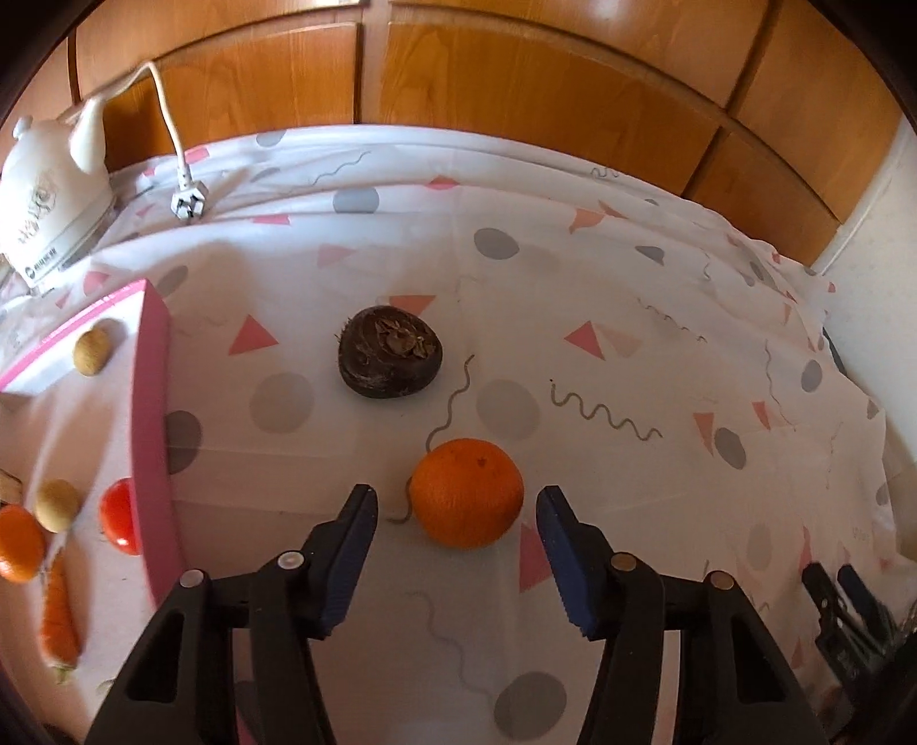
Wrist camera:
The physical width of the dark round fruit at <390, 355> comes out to 44 mm.
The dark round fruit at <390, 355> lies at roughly 139 mm from the camera.
